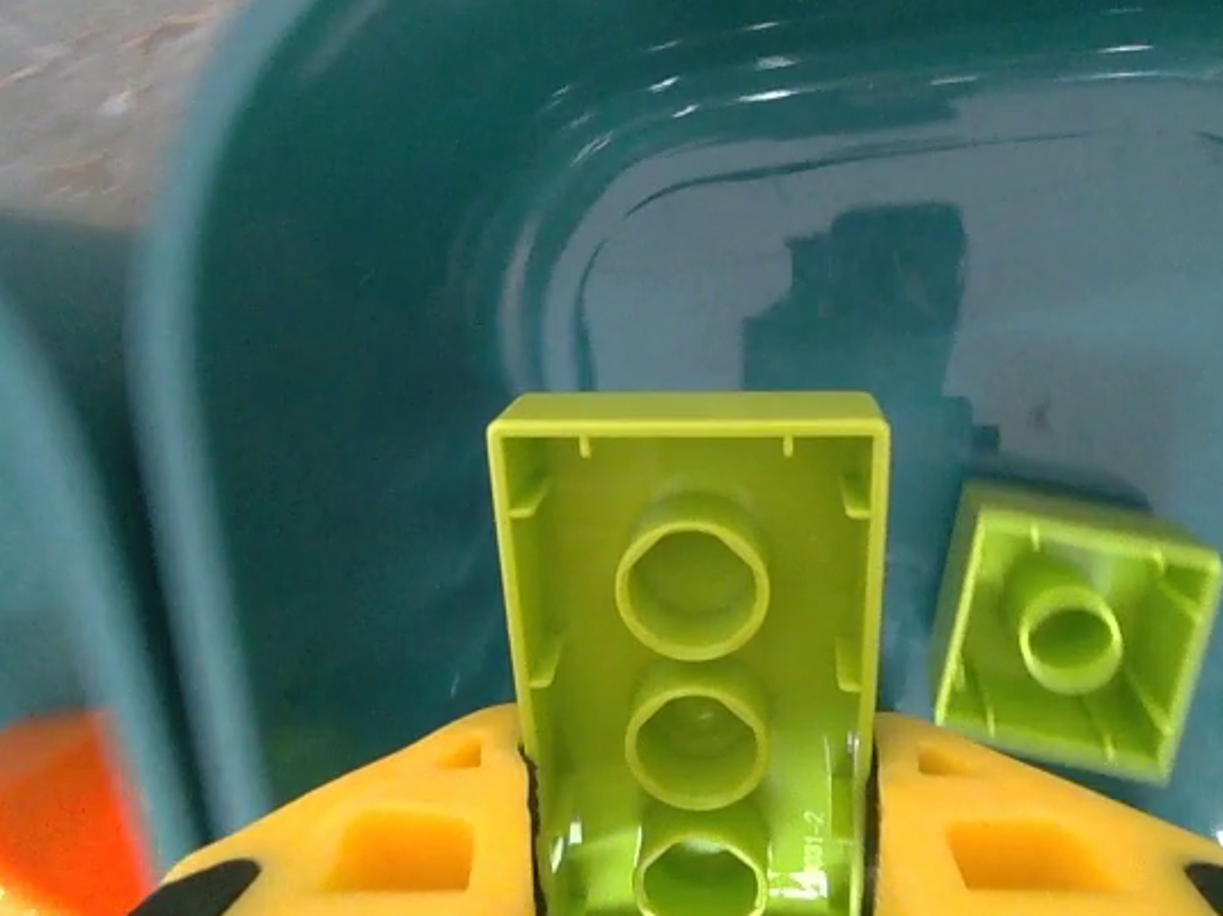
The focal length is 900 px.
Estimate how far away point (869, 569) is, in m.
0.08
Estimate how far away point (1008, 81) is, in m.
0.13
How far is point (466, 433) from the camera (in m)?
0.14
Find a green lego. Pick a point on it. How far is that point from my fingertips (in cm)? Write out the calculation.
Where the fingertips would meet: at (720, 762), depth ≈ 9.3 cm
Green lego: at (695, 537), depth ≈ 8.4 cm
Forward = object depth - fingertip depth = 8.4 - 9.3 = -0.9 cm
Right of the fingertips ≈ -0.2 cm
Down from the fingertips ≈ -2.5 cm
Total distance = √(forward² + right² + down²) = √((-0.9)² + (-0.2)² + (-2.5)²) = 2.7 cm
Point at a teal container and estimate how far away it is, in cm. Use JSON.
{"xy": [1031, 168], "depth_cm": 13.1}
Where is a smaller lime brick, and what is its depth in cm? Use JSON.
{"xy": [1077, 605], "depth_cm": 12.2}
